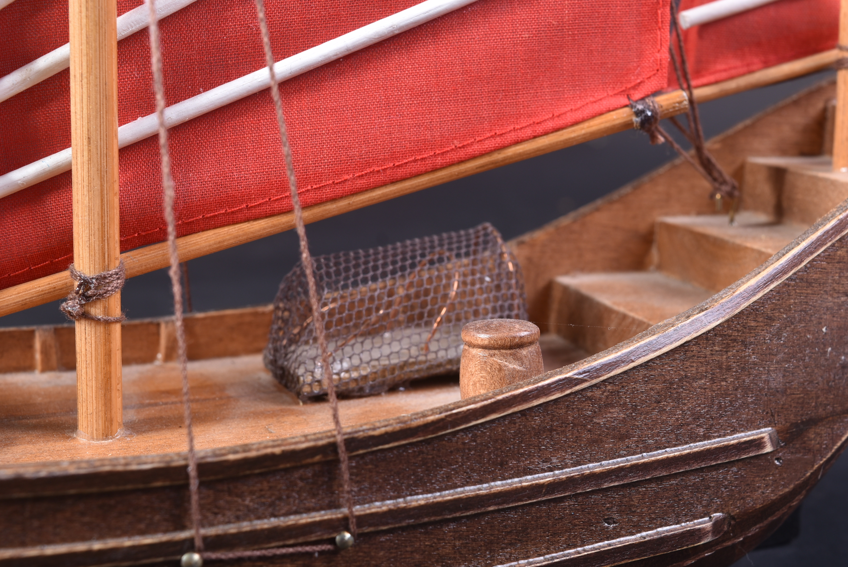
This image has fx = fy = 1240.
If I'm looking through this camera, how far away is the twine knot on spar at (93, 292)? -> Relative to the camera, the twine knot on spar at (93, 292) sits at a depth of 17.1 cm.
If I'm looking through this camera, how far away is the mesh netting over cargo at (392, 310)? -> Relative to the camera, the mesh netting over cargo at (392, 310) sits at a depth of 21.2 cm.
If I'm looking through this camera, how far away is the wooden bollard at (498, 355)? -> Relative to the camera, the wooden bollard at (498, 355) sits at a depth of 17.7 cm.
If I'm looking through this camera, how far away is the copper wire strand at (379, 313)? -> Relative to the camera, the copper wire strand at (379, 313) sits at a depth of 20.7 cm.
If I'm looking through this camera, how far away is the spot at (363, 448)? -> Relative to the camera, the spot at (363, 448) sits at a depth of 16.2 cm.
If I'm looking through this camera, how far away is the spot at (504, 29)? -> Relative to the camera, the spot at (504, 29) sits at a depth of 18.7 cm.
